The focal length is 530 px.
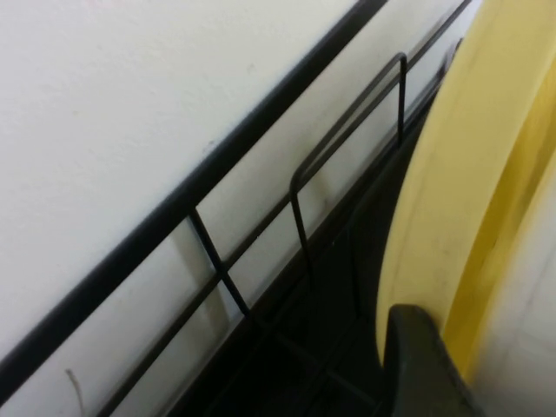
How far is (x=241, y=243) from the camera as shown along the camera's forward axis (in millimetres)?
216

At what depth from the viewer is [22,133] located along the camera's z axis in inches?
4.82

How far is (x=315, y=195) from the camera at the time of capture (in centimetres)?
24.8

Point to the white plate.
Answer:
(532, 330)

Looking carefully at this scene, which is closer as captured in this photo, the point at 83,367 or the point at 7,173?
the point at 7,173

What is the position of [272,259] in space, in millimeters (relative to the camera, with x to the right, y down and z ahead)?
(-4, 21, 244)

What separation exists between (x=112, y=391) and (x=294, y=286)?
0.326 feet

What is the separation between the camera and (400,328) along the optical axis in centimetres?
10.2

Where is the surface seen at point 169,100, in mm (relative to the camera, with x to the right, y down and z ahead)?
(-32, -32, 151)

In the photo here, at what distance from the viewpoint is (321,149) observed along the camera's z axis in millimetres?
230

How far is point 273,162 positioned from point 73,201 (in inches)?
3.32

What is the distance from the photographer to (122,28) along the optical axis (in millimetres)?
130

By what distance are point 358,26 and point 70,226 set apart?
0.13 meters

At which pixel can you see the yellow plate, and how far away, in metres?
(434,191), 0.105 metres

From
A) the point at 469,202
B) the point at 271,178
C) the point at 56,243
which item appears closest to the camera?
the point at 469,202

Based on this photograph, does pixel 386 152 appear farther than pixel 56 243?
Yes

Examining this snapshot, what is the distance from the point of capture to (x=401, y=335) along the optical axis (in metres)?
0.10

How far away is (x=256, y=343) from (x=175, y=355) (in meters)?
0.05

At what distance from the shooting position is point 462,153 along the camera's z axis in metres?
0.10
